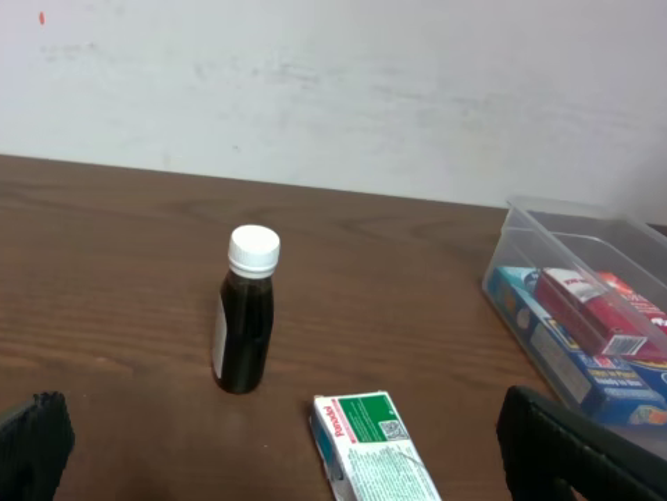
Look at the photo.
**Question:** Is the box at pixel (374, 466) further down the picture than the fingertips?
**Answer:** Yes.

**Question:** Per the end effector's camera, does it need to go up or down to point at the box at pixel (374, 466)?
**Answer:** Down.

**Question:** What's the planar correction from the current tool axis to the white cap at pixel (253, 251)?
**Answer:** Left 11 mm, down 41 mm.

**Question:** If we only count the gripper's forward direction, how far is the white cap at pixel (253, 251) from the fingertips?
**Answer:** Approx. 162 mm.

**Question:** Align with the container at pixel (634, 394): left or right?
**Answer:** Right.

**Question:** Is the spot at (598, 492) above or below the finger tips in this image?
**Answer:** Below.

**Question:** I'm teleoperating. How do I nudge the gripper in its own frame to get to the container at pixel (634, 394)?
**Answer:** Right 256 mm, down 157 mm, forward 169 mm.

